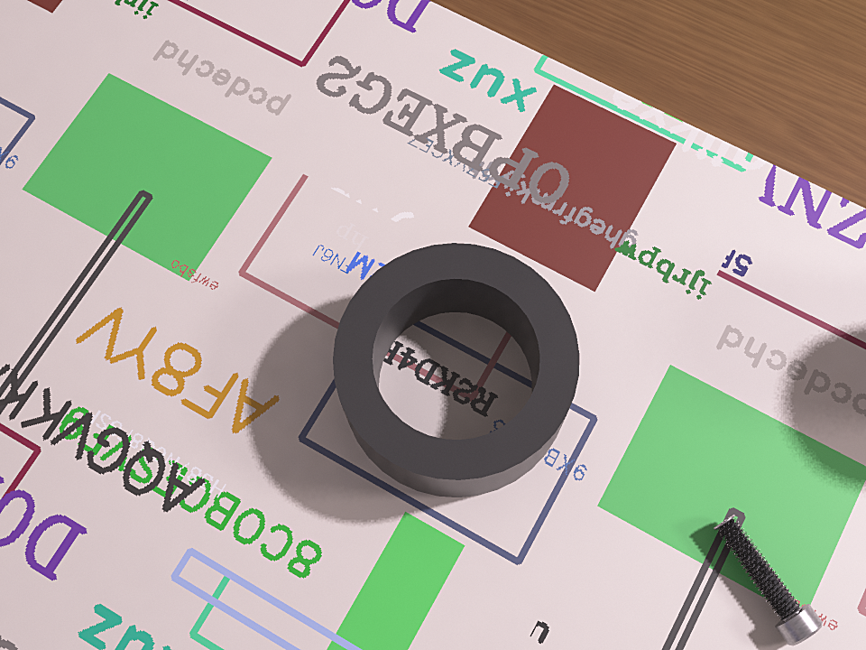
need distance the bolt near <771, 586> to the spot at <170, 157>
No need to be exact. 370 millimeters
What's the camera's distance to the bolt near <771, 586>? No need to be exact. 483 millimeters
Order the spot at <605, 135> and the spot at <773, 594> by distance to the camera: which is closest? the spot at <773, 594>
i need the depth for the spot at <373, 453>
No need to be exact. 484 millimeters
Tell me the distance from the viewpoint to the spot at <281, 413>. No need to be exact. 525 millimeters
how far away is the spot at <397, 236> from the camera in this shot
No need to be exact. 554 millimeters
